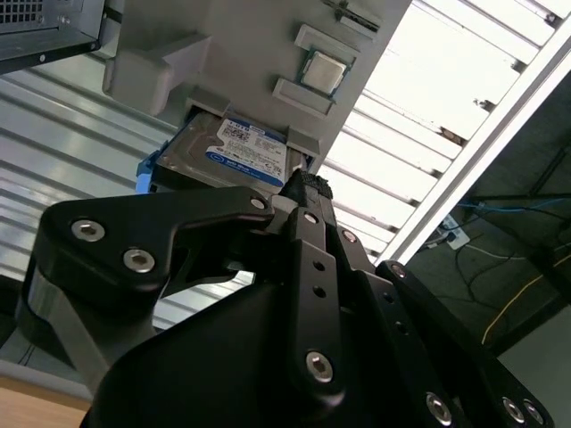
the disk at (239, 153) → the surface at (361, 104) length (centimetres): 14.2
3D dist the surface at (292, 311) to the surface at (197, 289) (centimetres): 42.3
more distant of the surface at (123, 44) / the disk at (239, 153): surface at (123, 44)
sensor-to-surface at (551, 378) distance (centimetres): 151.8
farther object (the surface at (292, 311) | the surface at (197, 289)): surface at (197, 289)
